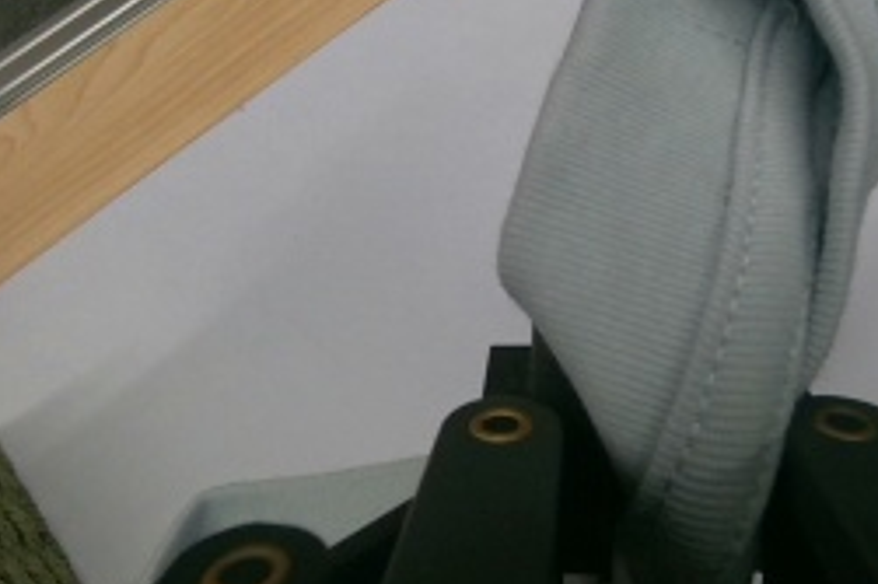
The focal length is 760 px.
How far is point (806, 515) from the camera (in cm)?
6.8
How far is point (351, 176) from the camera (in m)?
0.37
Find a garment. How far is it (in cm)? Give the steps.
Pixel: (722, 124)
Opposite edges: (514, 202), (838, 313)
Span in the image = sqrt((838 - 514)^2 + (313 - 202)^2) = 342 px
Actual span ≈ 3.7 cm
Depth = focal length * actual span / span in the image = 760 * 3.7 / 342 = 8.2 cm
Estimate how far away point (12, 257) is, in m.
0.38
